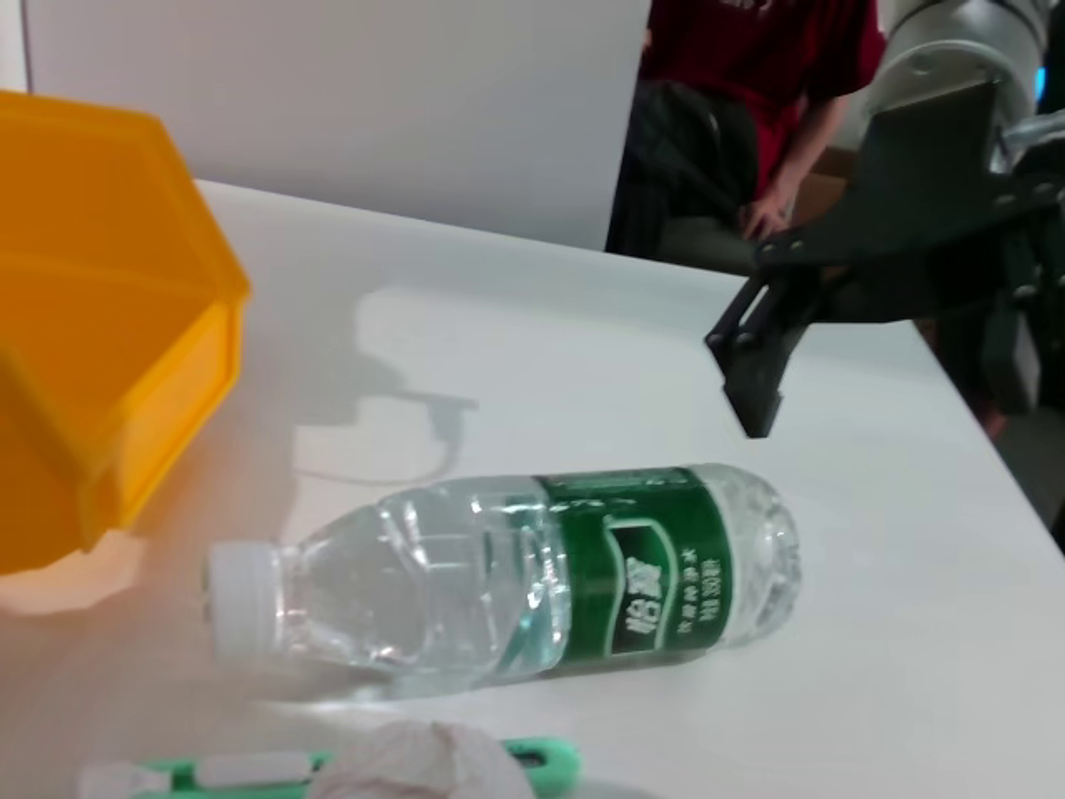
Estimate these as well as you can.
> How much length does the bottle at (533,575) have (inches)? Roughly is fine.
around 7 in
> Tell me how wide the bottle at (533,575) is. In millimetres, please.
I'd put it at 61 mm.
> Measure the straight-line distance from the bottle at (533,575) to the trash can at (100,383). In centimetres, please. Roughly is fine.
Close to 20 cm.
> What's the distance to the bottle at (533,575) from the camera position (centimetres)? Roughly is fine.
The bottle at (533,575) sits about 28 cm away.
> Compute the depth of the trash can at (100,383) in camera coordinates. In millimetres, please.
Somewhere near 385 mm.
